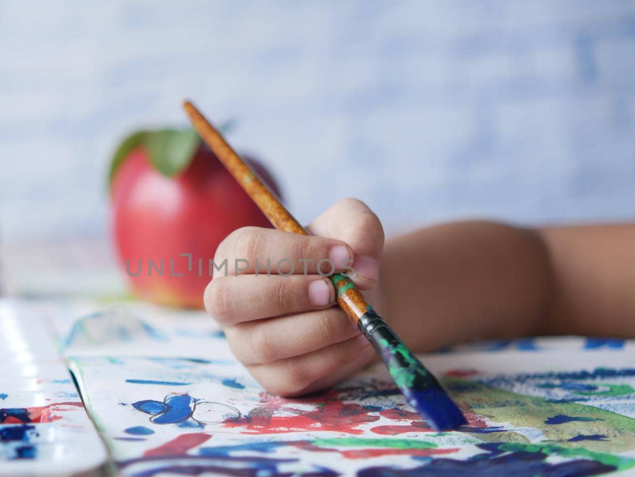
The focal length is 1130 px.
Relative to the camera, the red apple sits at a depth of 59.9 centimeters.
Seen from the camera, of the paintbrush and the spot at x=612, y=322 the further one is the spot at x=612, y=322.
Judging by eye, the spot at x=625, y=279 is 53.3 centimeters from the camera.
